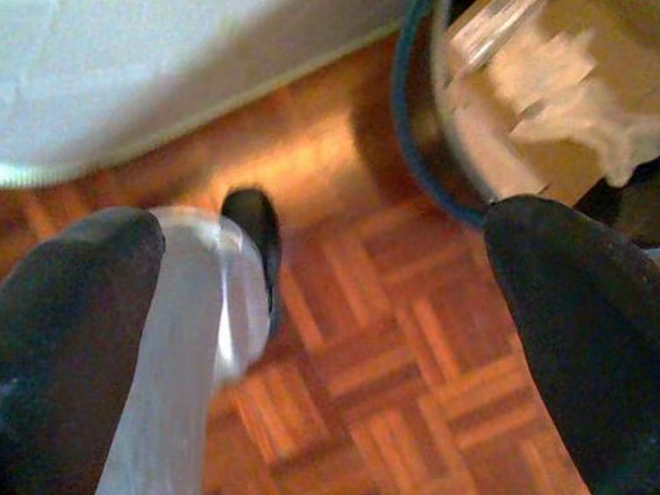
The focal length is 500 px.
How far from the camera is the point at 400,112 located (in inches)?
15.05

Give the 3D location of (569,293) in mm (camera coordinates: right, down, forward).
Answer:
(36, 7, 75)

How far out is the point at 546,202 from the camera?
0.09 meters

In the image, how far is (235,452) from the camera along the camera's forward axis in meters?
0.65

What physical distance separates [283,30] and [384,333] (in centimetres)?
38.9

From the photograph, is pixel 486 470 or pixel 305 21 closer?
pixel 305 21

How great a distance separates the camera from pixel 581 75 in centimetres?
43.5

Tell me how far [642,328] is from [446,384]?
0.63 metres

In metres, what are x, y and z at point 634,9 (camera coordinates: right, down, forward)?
(0.240, -0.188, 0.394)

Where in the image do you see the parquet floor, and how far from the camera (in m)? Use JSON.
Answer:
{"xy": [388, 374], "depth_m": 0.653}

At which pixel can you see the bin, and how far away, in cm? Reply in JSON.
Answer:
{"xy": [573, 104], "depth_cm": 44.8}

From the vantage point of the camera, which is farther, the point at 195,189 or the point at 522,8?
the point at 195,189

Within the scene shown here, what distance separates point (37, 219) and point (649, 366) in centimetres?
67.7

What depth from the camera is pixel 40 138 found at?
1.418 feet

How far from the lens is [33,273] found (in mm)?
66

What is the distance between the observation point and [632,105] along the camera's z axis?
43.5 centimetres

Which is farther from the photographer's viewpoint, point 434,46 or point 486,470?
point 486,470

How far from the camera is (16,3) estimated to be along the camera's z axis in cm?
25.2

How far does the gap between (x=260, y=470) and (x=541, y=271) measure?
25.72 inches
